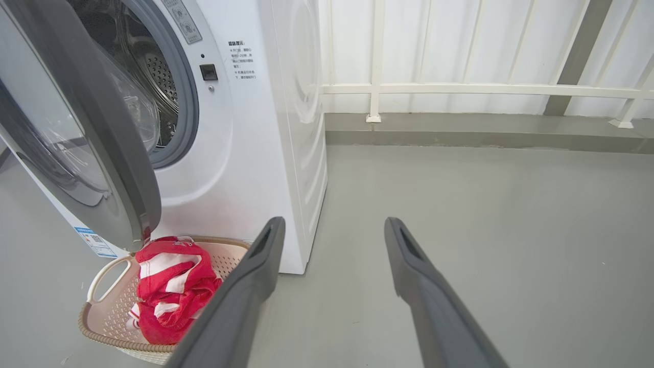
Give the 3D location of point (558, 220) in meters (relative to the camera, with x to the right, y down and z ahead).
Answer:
(0.717, 0.044, 0.744)

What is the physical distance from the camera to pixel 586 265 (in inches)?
23.76

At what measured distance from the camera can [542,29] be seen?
40.01 inches

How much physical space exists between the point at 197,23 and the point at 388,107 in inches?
48.44

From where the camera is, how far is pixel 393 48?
3.799 ft

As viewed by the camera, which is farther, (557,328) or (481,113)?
(481,113)

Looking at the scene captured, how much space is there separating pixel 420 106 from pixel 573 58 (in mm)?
680

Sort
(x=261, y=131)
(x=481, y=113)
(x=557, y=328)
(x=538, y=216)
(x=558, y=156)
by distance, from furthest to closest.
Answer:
(x=481, y=113), (x=558, y=156), (x=538, y=216), (x=557, y=328), (x=261, y=131)

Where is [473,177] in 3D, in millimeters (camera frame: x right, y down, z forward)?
(581, -113, 976)

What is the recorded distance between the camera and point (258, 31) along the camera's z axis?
1.031 feet

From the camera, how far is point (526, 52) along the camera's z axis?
42.44 inches

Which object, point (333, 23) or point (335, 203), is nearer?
point (335, 203)

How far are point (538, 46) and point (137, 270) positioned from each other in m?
1.686

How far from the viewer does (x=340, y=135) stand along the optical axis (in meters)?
1.246

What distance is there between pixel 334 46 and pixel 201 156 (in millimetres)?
1017

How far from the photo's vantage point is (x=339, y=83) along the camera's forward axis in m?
1.282

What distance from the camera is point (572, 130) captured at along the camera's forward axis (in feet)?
3.570

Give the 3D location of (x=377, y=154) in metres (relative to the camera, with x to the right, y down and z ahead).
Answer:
(0.248, -0.248, 1.198)

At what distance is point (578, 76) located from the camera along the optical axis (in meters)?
1.085

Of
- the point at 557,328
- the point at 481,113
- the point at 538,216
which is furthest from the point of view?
the point at 481,113

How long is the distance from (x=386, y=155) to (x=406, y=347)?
0.878 metres

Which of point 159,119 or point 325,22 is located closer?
point 159,119

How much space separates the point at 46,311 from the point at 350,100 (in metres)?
1.402
